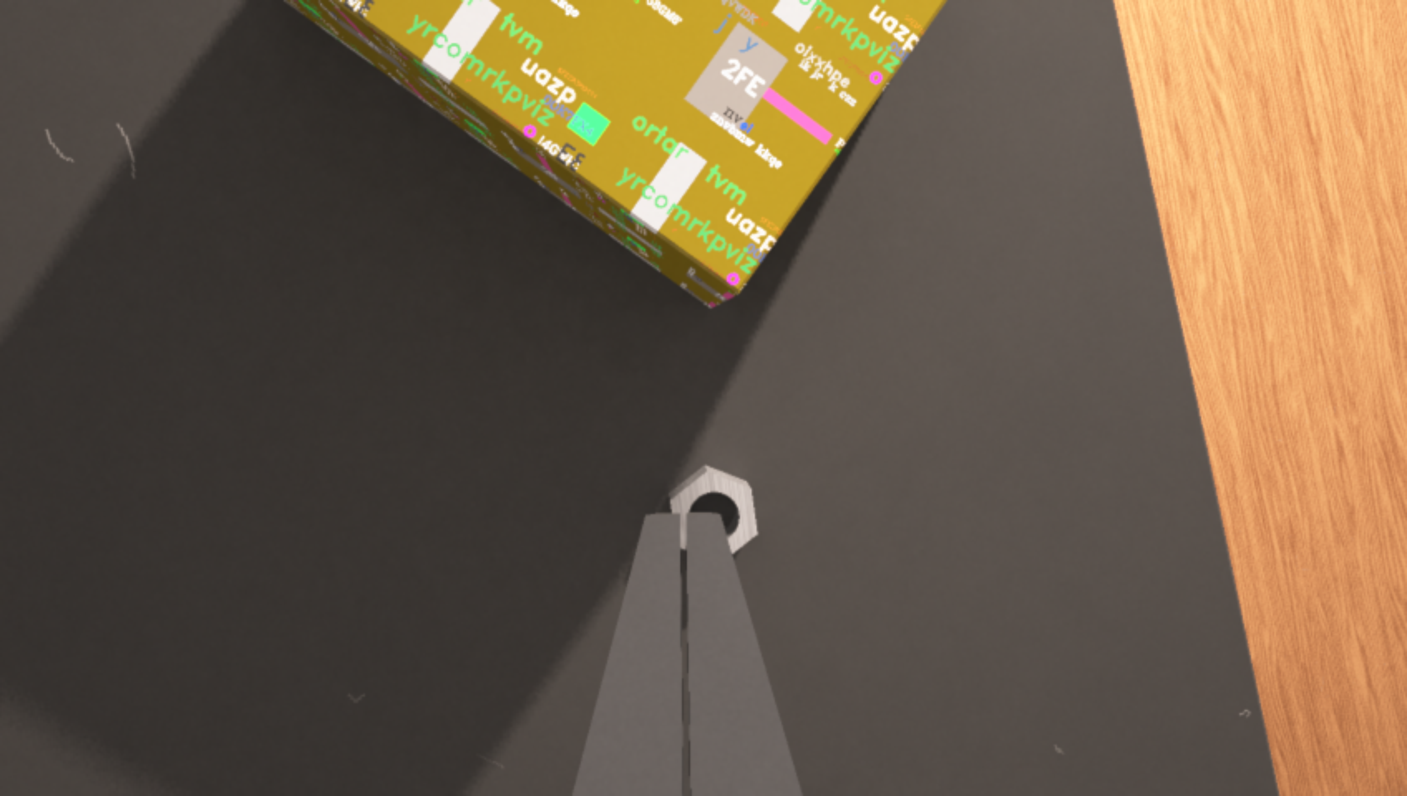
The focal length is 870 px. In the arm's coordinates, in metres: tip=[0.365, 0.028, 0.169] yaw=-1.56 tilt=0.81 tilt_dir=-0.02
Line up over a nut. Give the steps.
Nut: at (717, 483)
Where the gripper would land if lowered vertically: (666, 432)
Error right in the picture ≈ 0.016 m
Error up in the picture ≈ -0.015 m
Picture right, in the arm's axes = (cos(yaw), sin(yaw)) = (cos(-1.56), sin(-1.56)) = (0.011, -1.000)
Picture up, in the arm's axes = (-sin(yaw), cos(yaw)) = (1.000, 0.011)
Move = error right · picture right + error up · picture up = 0.016 · (0.011, -1.000) + (-0.015) · (1.000, 0.011) = (-0.015, -0.016) m
Goal = tip + move = (0.365, 0.028) + (-0.015, -0.016) = (0.350, 0.012) m
Distance to move = √((-0.015)² + (-0.016)²) = 0.022 m
Lined up already (within 0.02 m)? 0.022 ≥ 0.02, so no
